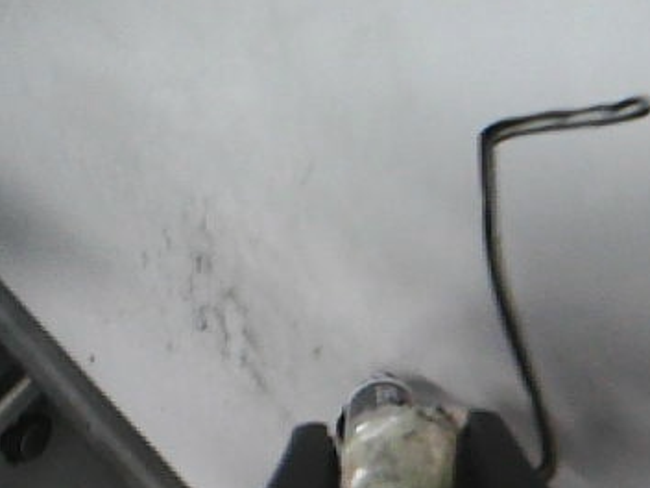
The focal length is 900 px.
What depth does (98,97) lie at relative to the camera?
0.233m

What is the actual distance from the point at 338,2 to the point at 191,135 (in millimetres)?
56

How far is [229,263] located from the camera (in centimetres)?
21.4

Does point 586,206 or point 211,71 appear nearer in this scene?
point 586,206

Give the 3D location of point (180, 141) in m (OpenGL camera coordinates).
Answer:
(-0.034, 0.024, -0.214)

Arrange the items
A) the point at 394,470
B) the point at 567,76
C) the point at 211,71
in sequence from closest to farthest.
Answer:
the point at 394,470 < the point at 567,76 < the point at 211,71

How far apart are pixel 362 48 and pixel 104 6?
0.081 meters

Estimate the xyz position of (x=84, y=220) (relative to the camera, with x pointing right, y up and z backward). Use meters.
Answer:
(-0.065, 0.006, -0.253)

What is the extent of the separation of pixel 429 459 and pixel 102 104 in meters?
0.161

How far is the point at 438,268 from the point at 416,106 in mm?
31

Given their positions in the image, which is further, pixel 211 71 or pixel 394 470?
pixel 211 71

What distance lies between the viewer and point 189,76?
0.676 ft

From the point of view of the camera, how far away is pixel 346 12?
0.171m

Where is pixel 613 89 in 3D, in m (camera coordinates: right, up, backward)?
(0.045, 0.024, -0.139)

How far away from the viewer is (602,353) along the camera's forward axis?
0.153 meters

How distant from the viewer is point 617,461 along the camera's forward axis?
15.6 cm

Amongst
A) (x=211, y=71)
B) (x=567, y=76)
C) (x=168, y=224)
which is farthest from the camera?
(x=168, y=224)

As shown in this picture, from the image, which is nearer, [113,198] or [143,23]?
[143,23]

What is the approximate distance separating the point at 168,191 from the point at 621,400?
0.119 m

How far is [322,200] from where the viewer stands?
0.618 ft

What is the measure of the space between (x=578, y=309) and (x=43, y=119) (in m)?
0.164

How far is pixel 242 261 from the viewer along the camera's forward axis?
0.690ft

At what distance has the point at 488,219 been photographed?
161mm
